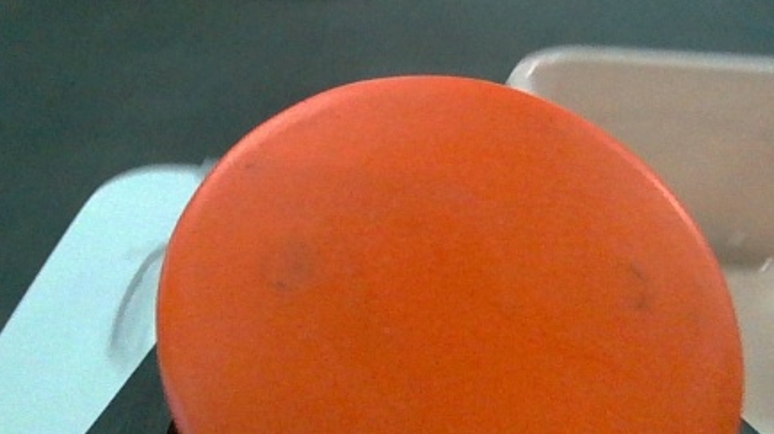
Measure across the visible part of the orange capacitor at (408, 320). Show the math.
Physical size ≈ 5.2 cm
Edge pixels: (157, 320), (735, 320)
Size in pixels = 735 - 157 = 578 px
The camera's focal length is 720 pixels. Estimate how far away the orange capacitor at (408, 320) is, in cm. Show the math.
Distance = focal length × physical size / size in pixels = 720 × 5.2 / 578 = 6.5 cm
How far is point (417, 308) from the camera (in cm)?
6.0
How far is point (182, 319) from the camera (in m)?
0.06
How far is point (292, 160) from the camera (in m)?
0.07
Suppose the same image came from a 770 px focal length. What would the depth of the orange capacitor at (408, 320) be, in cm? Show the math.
Distance = focal length × physical size / size in pixels = 770 × 5.2 / 578 = 6.9 cm
